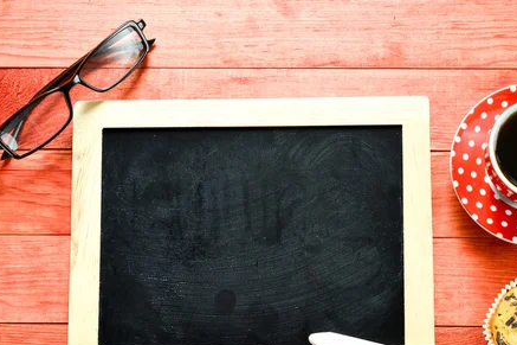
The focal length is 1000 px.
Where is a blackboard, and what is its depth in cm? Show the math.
Pixel: (249, 236)
Endpoints: (71, 257), (430, 211)
Apparent size = sqrt((430 - 71)**2 + (257 - 211)**2) = 362 px
Actual size ~ 26.5 cm
Distance from the camera = focal length * actual size / apparent size = 1000 * 26.5 / 362 = 73.2 cm
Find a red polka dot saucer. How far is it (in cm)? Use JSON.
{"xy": [502, 206], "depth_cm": 71.8}
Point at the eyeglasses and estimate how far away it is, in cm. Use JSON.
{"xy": [58, 89], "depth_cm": 72.9}
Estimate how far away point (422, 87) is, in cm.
74.6
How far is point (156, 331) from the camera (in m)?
0.727
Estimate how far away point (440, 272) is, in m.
0.735
